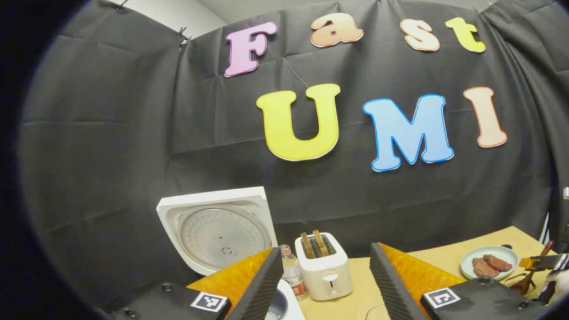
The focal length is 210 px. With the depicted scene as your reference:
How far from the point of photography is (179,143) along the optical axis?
96.4cm

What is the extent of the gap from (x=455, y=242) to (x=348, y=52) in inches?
43.18

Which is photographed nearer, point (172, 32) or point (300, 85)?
point (300, 85)

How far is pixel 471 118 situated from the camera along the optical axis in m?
0.579

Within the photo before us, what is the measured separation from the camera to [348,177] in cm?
76.3

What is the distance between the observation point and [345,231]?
2.525ft

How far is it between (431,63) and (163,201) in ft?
3.650

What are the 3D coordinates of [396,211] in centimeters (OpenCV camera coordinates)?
(43.7, 23.9, 70.4)

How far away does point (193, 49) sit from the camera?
39.25 inches

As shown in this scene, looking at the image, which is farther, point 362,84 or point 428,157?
point 362,84

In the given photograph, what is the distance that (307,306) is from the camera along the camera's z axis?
449mm

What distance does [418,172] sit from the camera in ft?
2.200

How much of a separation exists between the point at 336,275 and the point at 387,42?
1.034 metres

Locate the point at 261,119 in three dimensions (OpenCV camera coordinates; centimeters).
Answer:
(-10.4, -19.5, 86.3)

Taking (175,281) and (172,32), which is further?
(172,32)

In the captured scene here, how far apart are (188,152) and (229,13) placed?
7.865 feet

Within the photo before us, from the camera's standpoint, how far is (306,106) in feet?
2.671

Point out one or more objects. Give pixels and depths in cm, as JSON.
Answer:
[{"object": "small bottle", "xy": [292, 272], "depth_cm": 50.1}, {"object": "white toaster", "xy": [323, 274], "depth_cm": 44.2}]
